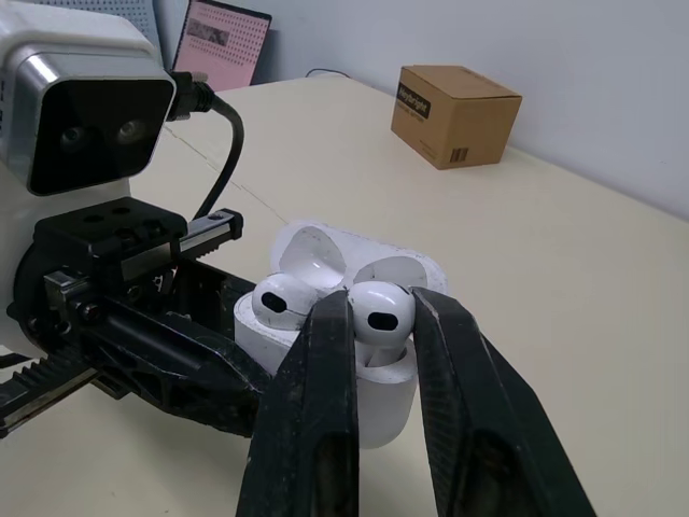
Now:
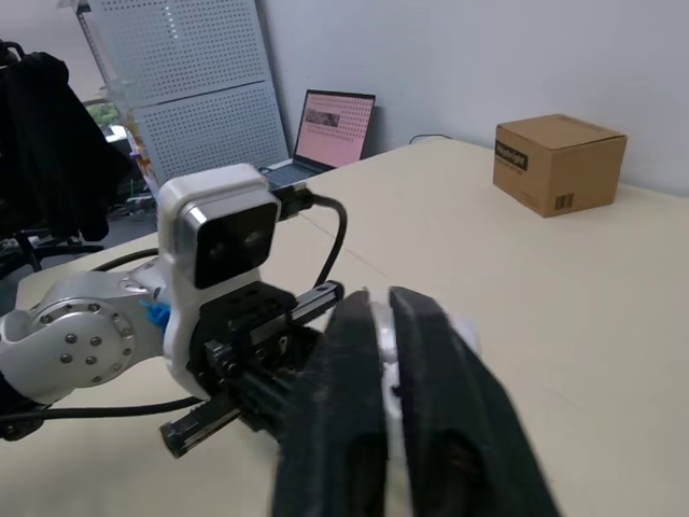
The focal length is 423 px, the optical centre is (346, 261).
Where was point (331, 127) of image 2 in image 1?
[217, 45]
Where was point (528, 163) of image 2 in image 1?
[429, 110]
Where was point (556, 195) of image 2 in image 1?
[452, 147]
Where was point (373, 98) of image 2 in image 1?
[268, 19]
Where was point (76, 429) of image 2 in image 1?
out of view
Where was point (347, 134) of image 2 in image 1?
[236, 56]
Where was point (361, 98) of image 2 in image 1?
[255, 17]
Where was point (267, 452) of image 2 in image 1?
[127, 413]
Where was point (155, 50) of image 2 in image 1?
out of view
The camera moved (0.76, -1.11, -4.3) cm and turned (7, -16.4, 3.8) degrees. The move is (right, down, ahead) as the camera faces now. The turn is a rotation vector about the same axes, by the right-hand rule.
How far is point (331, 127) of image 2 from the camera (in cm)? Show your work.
In image 1: (217, 45)
Lens distortion: small
With the camera's turn undone = (217, 45) rotated by (-7, 16.4, -3.8) degrees = (334, 119)
Shift in y = 119 - 127 = -8 px, too small to triangulate
Estimated depth ≈ 119.0 cm
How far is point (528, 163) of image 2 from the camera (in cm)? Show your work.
In image 1: (429, 110)
Lens distortion: small
With the camera's turn undone = (429, 110) rotated by (-7, 16.4, -3.8) degrees = (550, 145)
Shift in x = 550 - 528 = 22 px
Pixels from centre = 550 - 346 = 204 px
Depth = (focal length * move right - pixels from centre * move ahead) / shift = (423 * 0.76 - 204 * (-4.3)) / 22 = (321.48 - (-877.2)) / 22 = 1198.68 / 22 = 54.5 cm
